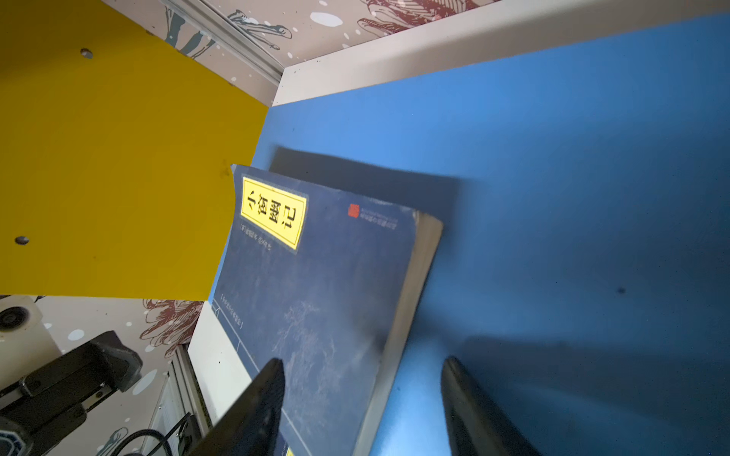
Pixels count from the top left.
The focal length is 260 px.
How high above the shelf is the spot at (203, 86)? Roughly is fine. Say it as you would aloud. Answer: Six centimetres.
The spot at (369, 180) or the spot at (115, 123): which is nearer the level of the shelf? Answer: The spot at (369, 180).
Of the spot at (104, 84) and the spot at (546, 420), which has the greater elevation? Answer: The spot at (104, 84).
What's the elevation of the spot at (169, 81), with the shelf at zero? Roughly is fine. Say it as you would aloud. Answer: Eight centimetres.
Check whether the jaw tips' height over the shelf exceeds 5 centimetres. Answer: No.
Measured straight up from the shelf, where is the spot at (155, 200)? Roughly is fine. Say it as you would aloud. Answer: Seven centimetres.
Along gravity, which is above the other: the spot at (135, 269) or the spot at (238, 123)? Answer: The spot at (135, 269).
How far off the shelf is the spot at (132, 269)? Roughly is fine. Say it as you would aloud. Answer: Seven centimetres.
